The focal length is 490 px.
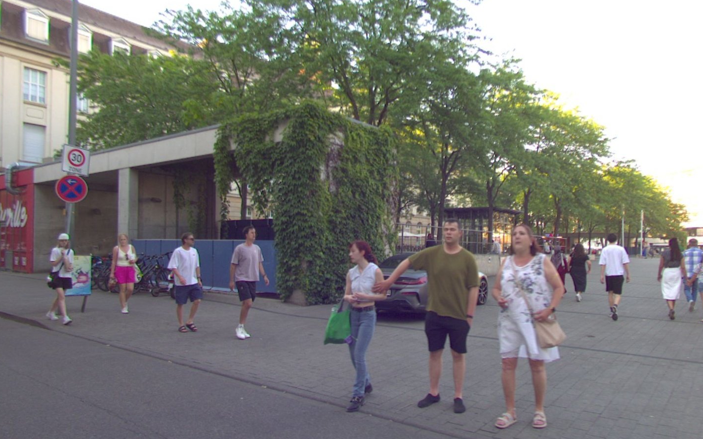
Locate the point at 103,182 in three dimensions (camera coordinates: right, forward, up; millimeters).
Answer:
(-12221, 25341, 1760)

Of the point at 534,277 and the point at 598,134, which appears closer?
the point at 534,277

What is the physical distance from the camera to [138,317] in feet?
35.8

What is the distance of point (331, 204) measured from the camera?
1321cm

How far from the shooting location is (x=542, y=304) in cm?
409

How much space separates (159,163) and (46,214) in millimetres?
11329

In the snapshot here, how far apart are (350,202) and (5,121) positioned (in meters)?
40.0

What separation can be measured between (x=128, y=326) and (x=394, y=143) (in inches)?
366

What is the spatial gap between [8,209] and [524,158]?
26.6 metres

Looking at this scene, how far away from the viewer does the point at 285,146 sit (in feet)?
42.1

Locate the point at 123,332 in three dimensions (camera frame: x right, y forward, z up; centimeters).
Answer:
(-418, 928, -203)

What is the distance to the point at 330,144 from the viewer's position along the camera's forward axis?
13275mm

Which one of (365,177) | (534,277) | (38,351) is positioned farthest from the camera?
(365,177)

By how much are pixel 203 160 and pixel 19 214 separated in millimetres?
14442

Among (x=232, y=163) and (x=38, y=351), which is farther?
(x=232, y=163)

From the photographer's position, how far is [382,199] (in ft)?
49.5

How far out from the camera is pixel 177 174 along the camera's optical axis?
1828 centimetres

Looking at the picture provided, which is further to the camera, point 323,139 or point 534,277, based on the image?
point 323,139

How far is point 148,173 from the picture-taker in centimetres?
1866

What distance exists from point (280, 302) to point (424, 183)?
33.0 metres

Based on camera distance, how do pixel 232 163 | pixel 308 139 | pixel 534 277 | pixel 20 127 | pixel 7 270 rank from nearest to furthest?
pixel 534 277
pixel 308 139
pixel 232 163
pixel 7 270
pixel 20 127

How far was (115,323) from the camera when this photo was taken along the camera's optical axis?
10.2m

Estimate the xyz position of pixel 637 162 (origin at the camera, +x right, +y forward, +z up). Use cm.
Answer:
(2417, 4044, 473)
